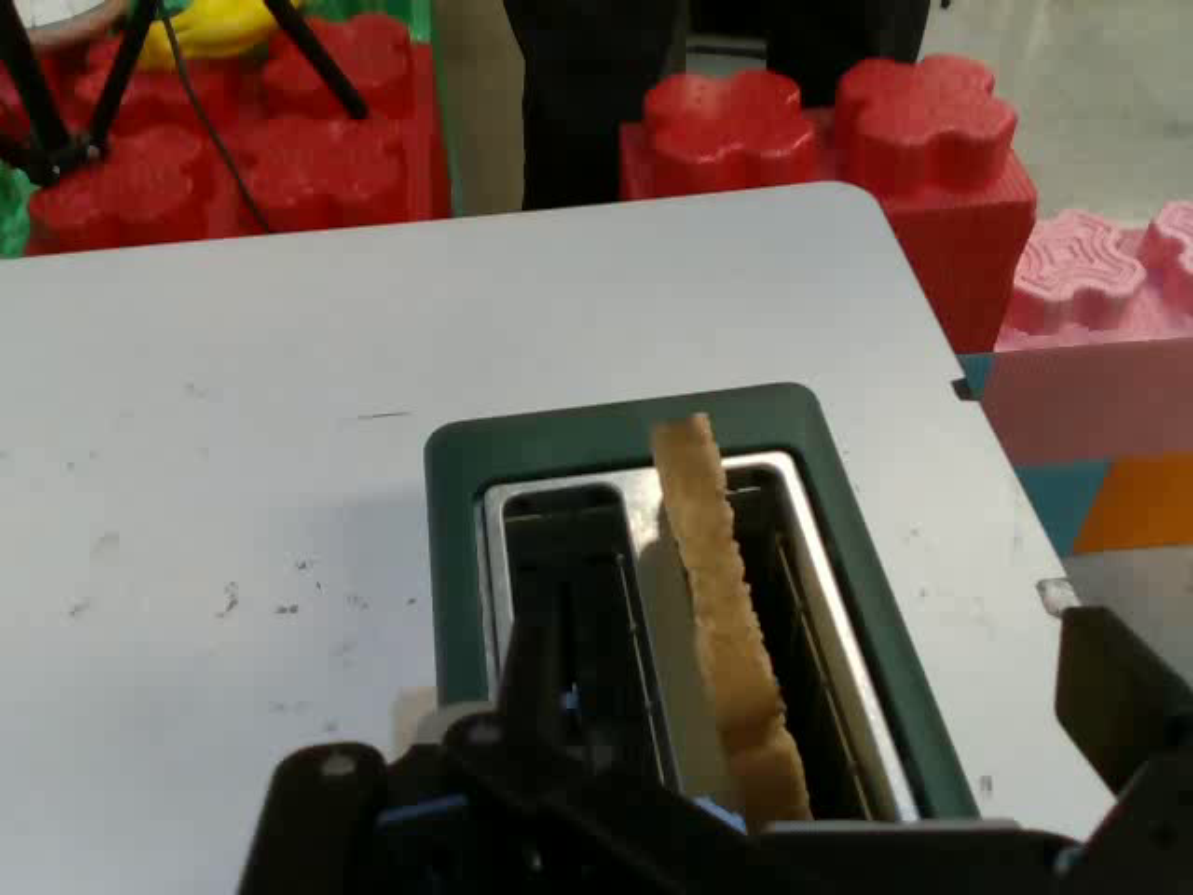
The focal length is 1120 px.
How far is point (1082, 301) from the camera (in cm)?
96.5
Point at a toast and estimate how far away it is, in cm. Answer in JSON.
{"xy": [718, 597], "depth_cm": 24.7}
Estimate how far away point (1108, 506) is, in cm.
114.8
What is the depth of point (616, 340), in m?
0.621
